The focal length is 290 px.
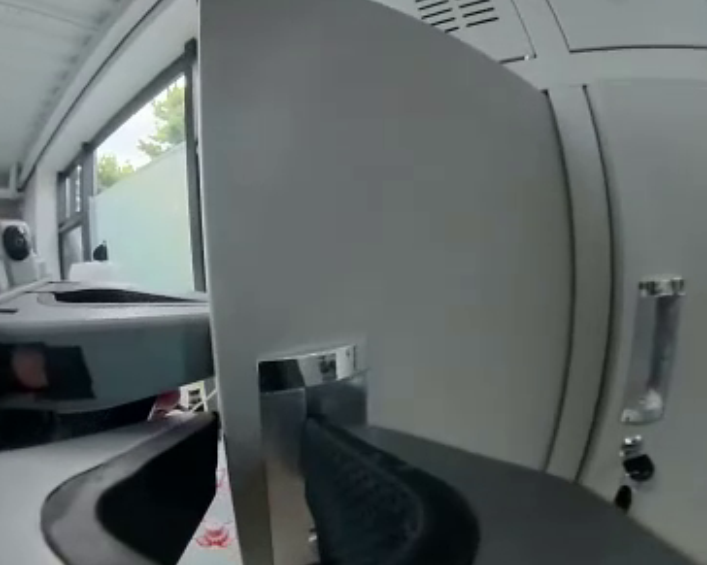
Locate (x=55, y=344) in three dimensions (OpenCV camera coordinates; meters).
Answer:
(-0.101, 0.024, 0.067)

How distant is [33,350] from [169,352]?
0.172ft

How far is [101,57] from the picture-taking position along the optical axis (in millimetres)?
1088

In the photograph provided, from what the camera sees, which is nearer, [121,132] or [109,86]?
[109,86]

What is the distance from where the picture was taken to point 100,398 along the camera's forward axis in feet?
0.26

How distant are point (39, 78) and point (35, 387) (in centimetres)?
293.8

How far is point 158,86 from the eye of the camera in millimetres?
1394

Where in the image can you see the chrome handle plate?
[305,367]

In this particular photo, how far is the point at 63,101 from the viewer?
1277 mm

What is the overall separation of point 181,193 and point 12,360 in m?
1.66

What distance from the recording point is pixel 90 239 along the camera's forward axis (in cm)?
187.8

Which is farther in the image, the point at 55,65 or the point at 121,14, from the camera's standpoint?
the point at 55,65

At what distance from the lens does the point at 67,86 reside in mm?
1212

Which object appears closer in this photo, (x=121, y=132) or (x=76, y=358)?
(x=76, y=358)

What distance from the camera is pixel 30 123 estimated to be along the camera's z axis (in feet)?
4.88

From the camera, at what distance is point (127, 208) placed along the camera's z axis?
1.66m

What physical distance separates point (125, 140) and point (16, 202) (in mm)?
2847

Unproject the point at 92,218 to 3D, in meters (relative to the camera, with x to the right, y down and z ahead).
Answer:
(-2.271, -0.580, 1.881)
